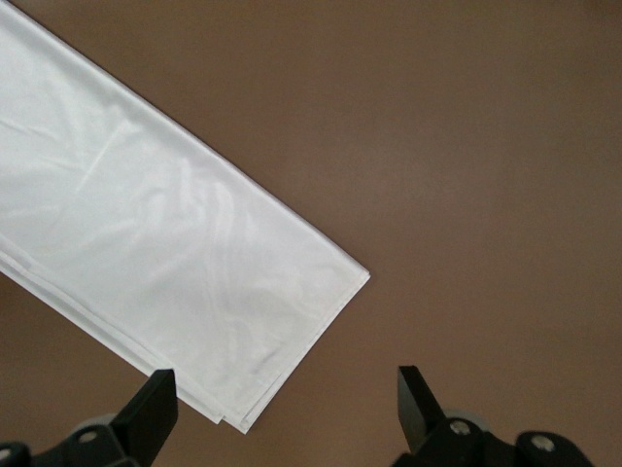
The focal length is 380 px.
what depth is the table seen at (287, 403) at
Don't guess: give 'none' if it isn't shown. I'd estimate 61.2 centimetres.
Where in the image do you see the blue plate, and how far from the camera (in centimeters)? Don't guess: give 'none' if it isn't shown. none
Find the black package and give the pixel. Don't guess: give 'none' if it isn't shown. none
